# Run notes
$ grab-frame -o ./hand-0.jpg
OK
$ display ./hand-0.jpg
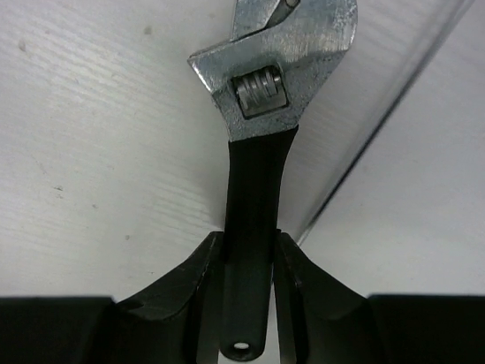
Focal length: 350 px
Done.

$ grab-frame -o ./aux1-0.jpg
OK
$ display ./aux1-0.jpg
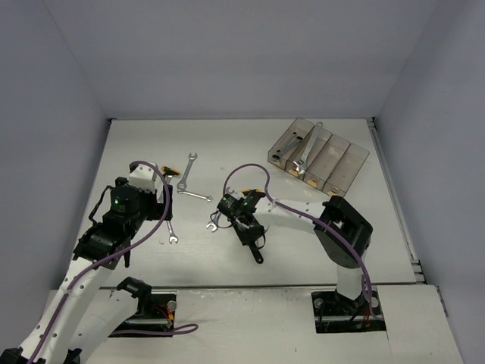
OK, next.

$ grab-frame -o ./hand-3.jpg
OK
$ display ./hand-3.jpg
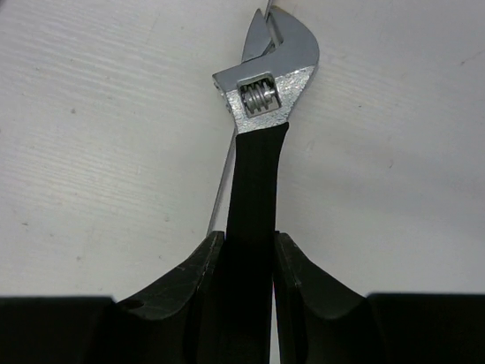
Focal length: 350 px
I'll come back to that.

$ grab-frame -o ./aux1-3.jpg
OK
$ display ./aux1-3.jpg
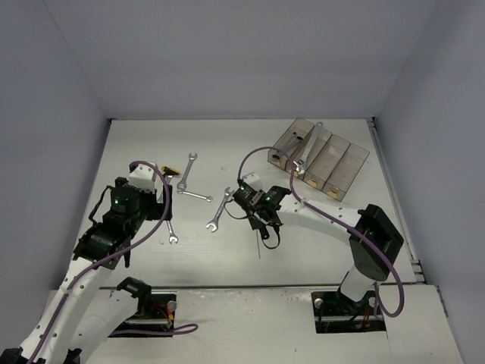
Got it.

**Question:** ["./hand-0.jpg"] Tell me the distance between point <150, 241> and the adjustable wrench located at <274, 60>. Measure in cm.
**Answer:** 9.6

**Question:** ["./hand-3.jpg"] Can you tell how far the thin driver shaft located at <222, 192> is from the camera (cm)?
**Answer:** 20.5

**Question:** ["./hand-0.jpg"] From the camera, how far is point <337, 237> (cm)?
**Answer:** 16.0

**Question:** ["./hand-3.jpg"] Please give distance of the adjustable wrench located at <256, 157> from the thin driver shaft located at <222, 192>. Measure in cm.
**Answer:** 5.5

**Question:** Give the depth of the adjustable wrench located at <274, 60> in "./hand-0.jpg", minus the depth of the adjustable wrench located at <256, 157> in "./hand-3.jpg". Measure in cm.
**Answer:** -5.3

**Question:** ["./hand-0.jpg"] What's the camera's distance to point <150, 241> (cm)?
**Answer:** 15.6

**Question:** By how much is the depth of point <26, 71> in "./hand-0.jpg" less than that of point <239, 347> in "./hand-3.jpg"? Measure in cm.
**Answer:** 2.4

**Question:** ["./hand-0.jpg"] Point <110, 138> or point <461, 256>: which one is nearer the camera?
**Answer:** point <110, 138>

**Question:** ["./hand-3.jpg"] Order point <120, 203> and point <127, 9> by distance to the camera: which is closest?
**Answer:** point <127, 9>

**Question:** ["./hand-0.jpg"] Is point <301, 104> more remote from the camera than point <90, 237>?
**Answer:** No

